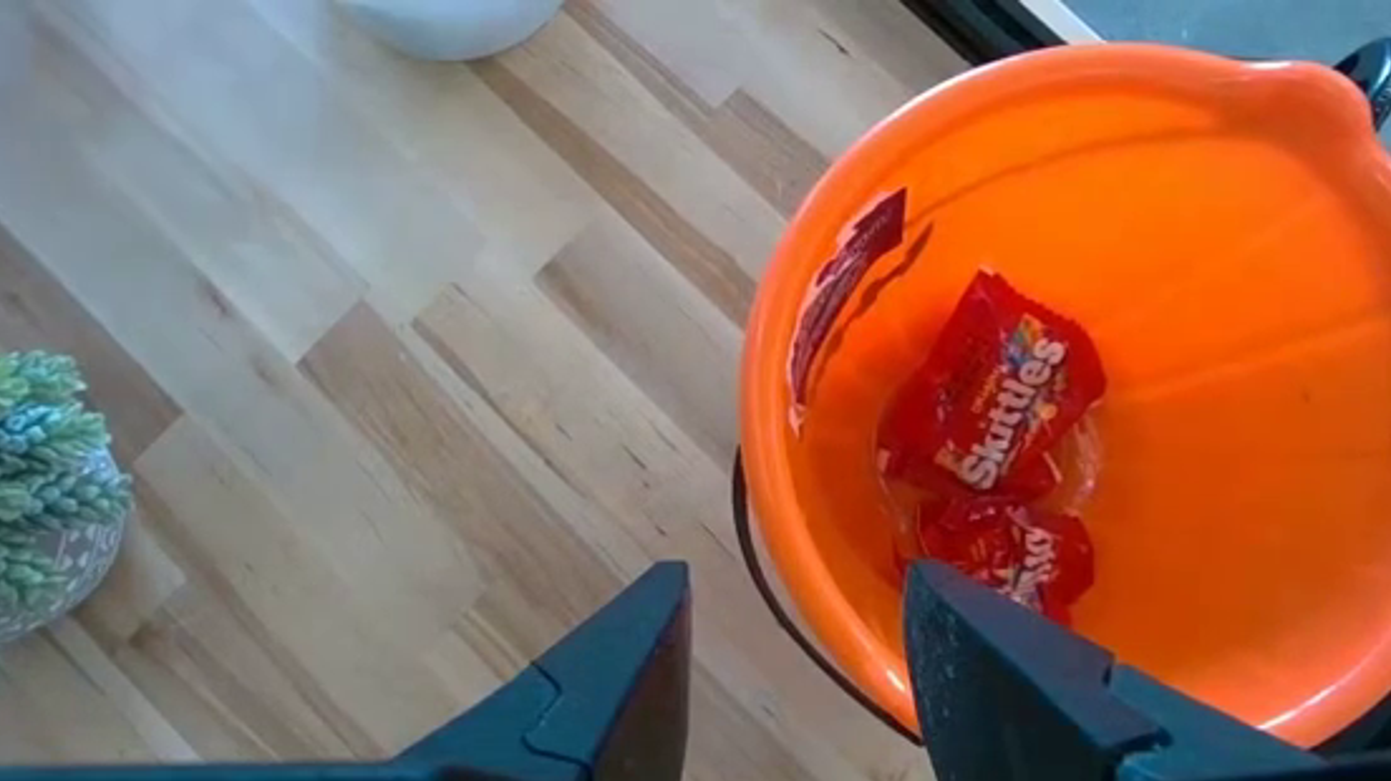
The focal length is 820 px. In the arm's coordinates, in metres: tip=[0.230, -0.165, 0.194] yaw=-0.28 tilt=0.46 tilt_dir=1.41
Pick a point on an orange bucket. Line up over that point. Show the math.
Orange bucket: pixel (1321, 326)
Where the gripper would land: (799, 569)
Offset right in the image ~ 0.136 m
Offset up in the image ~ 0.062 m
Image right, in the arm's axes = (cos(yaw), sin(yaw)) = (cos(-0.28), sin(-0.28)) = (0.961, -0.276)
Image up, in the arm's axes = (-sin(yaw), cos(yaw)) = (0.276, 0.961)
Move = offset right * image right + offset up * image up = 0.136 * (0.961, -0.276) + 0.062 * (0.276, 0.961) = (0.148, 0.022) m
Target = tip + move = (0.230, -0.165) + (0.148, 0.022) = (0.378, -0.143) m
Length of the move = sqrt(0.148**2 + 0.022**2) = 0.150 m
Lined up already (within 0.02 m)? 0.150 >= 0.02, so no
